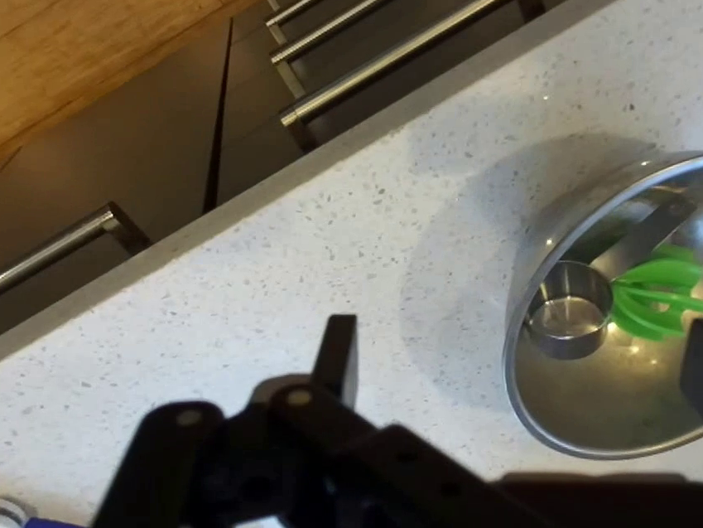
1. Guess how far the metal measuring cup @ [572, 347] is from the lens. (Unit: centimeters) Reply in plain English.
The distance between the camera and the metal measuring cup @ [572, 347] comes out to 34.2 cm.
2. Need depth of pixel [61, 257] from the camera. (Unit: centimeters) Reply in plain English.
The distance between the lens and pixel [61, 257] is 40.3 cm.
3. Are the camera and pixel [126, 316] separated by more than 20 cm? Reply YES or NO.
YES
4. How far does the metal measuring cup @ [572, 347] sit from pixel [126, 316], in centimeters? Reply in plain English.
Between pixel [126, 316] and the metal measuring cup @ [572, 347], the distance is 25.1 cm.
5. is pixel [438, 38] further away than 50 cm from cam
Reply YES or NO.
NO
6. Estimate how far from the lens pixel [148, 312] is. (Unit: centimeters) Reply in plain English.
The distance between the lens and pixel [148, 312] is 34.3 cm.
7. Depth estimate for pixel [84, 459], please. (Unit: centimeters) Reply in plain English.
In camera coordinates, pixel [84, 459] has a depth of 38.9 cm.
